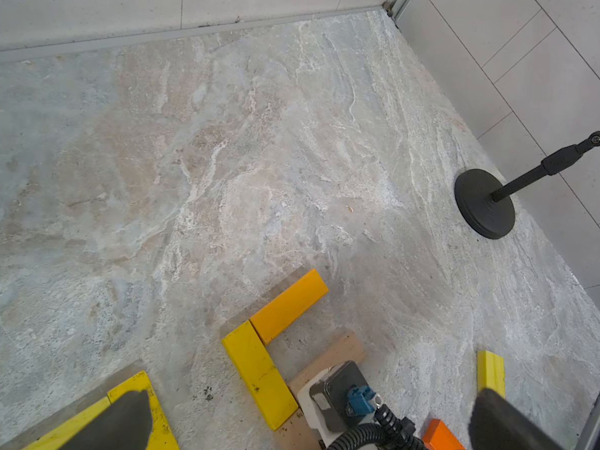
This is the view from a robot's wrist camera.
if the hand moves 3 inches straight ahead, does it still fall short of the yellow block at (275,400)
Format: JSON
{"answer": true}
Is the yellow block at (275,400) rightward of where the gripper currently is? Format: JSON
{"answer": false}
